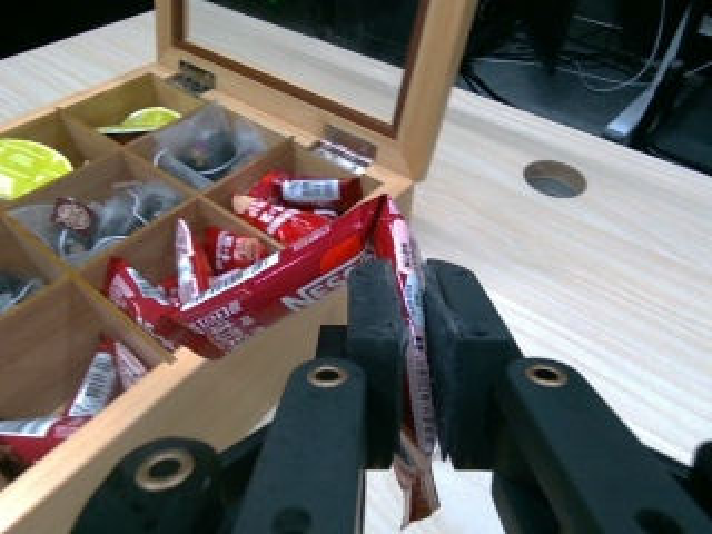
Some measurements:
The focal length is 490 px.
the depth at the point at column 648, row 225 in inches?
13.7

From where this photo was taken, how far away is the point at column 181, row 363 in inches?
7.1

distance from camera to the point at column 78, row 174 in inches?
10.4

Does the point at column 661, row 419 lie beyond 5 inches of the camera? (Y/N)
Y.

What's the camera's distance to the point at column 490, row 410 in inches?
2.9

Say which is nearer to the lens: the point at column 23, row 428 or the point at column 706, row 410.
point at column 23, row 428

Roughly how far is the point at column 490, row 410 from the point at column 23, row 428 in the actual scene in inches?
8.0

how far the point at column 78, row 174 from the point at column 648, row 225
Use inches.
14.8

